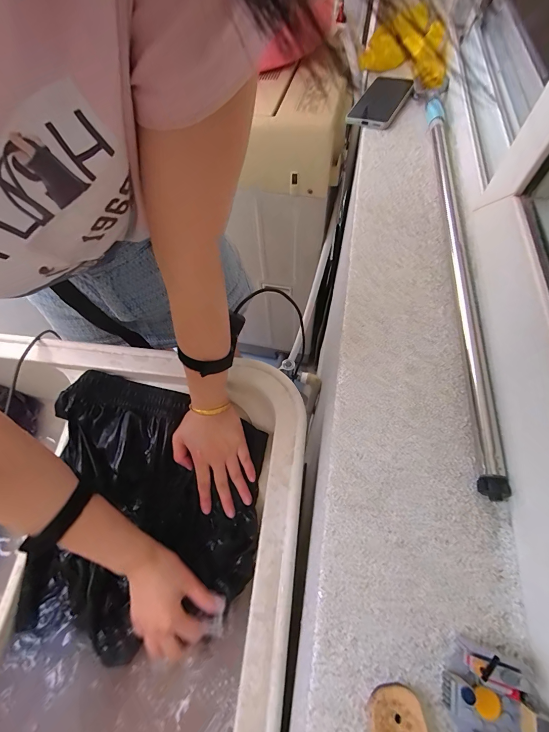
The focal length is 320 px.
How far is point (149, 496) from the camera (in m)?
0.393
